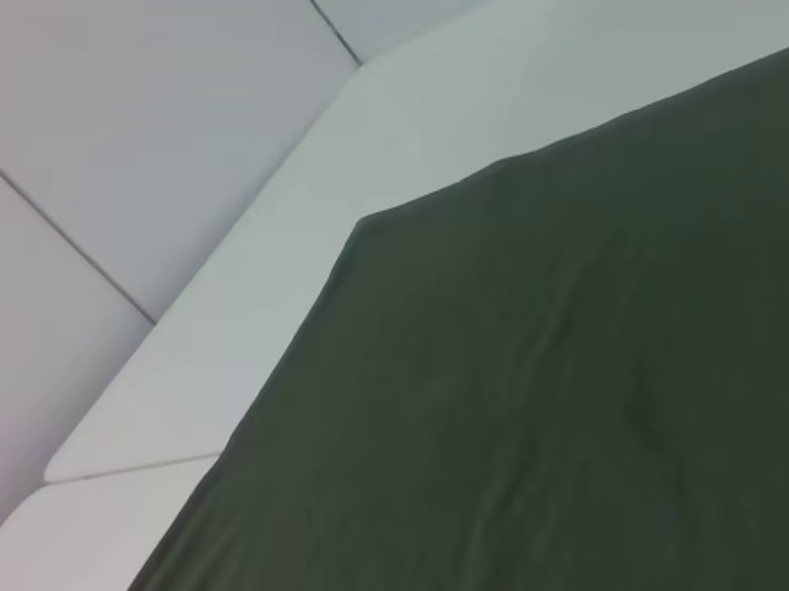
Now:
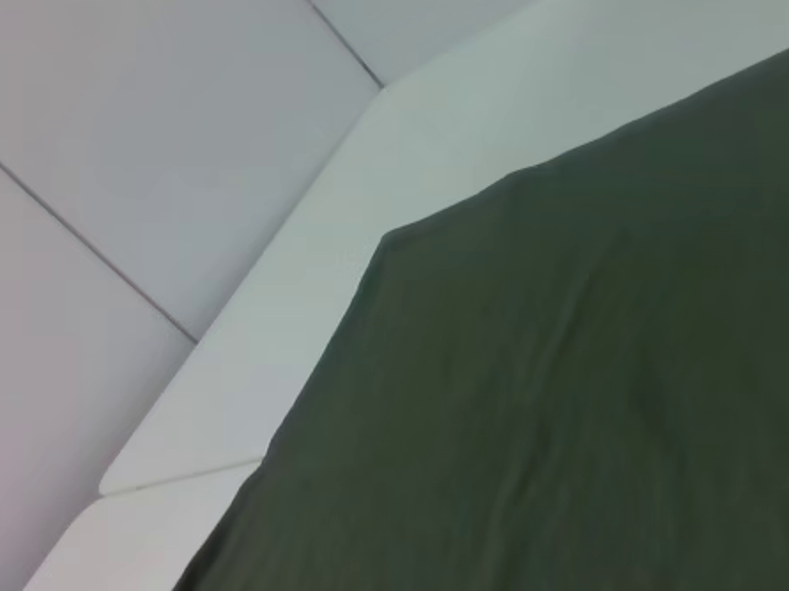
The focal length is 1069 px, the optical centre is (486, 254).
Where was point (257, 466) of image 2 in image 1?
[214, 463]
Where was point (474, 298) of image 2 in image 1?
[456, 293]
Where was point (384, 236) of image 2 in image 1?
[359, 221]
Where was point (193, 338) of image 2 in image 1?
[151, 319]
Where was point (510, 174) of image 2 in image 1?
[498, 161]
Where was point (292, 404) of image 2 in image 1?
[256, 397]
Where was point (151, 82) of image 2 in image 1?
[117, 48]
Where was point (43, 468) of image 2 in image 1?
out of view
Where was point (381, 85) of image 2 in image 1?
[359, 63]
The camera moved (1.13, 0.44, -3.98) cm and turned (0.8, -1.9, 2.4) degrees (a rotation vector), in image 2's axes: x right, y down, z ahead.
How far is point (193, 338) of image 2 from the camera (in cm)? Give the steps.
In image 1: (151, 319)
Lens distortion: small
Corrected for the turn = (151, 319) rotated by (-0.8, 1.9, -2.4) degrees = (192, 346)
Parallax in y = 346 - 338 = 8 px, too small to triangulate
Depth by eye: about 102.3 cm
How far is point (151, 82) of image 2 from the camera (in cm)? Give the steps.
In image 1: (117, 48)
Lens distortion: small
Corrected for the turn = (117, 48) rotated by (-0.8, 1.9, -2.4) degrees = (149, 80)
Parallax in x = 149 - 151 = -2 px, too small to triangulate
Depth by eye: about 103.5 cm
